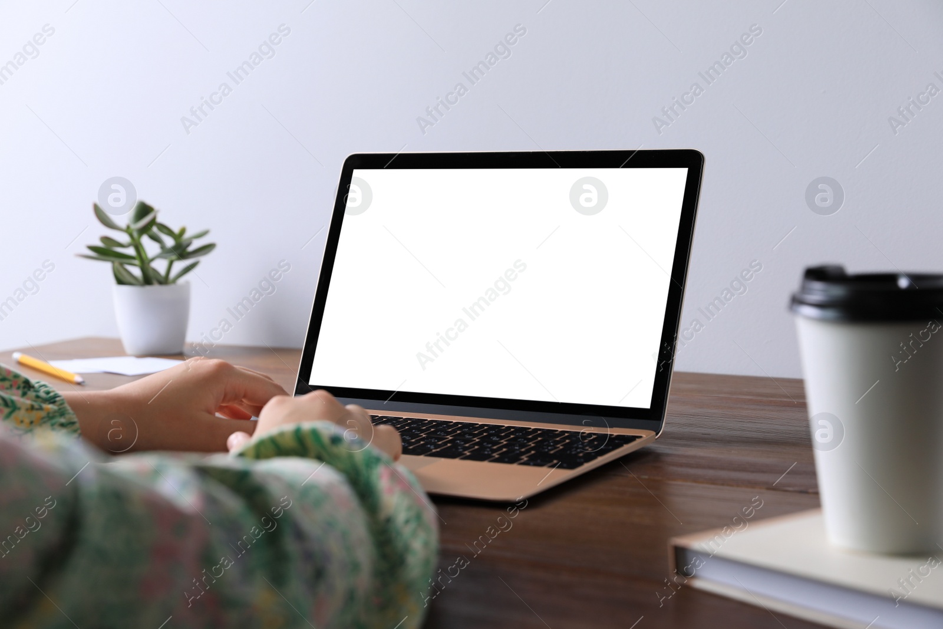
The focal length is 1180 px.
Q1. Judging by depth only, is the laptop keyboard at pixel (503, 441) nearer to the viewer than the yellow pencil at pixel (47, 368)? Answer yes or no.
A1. Yes.

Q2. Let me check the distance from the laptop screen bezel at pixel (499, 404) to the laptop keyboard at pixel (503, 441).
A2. Around 72 millimetres.

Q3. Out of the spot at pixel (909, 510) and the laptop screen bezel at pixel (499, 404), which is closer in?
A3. The spot at pixel (909, 510).

